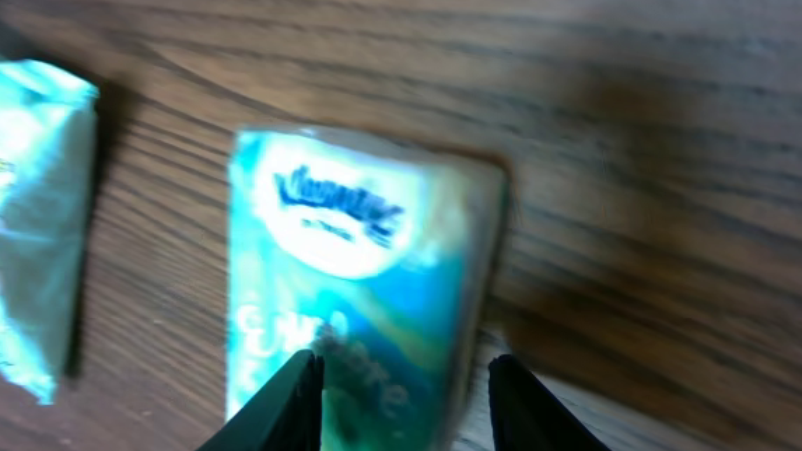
to point at the teal packet at pixel (35, 119) how must the gripper move in left right and up down
[1] left 9.9 cm, up 4.4 cm
[2] left 9.9 cm, down 4.4 cm
[3] right 9.9 cm, down 4.4 cm
[4] right 9.9 cm, up 4.4 cm
[1]
Suppose you drive the end effector forward by 2 cm. Would you still come up short of the teal packet at pixel (35, 119)?
[1] No
[2] Yes
[2]
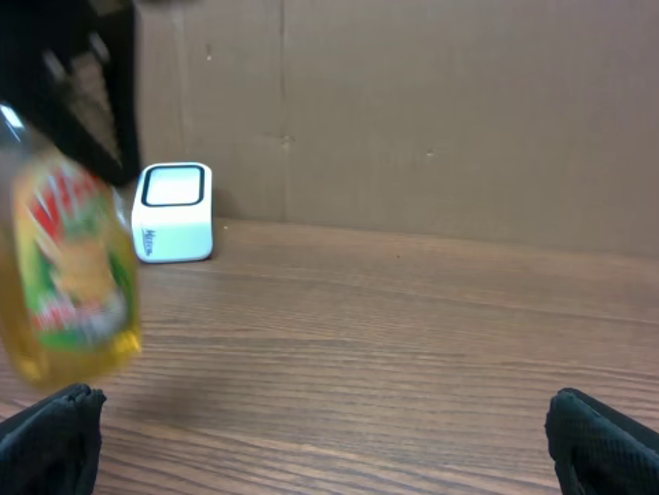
to point at the bottle how must the gripper move in left right and up down
[1] left 11.7 cm, up 0.7 cm
[2] right 11.7 cm, up 0.7 cm
[1]
Suppose you drive the end effector forward by 20 cm. Would you still come up short of the bottle?
[1] No
[2] Yes
[1]
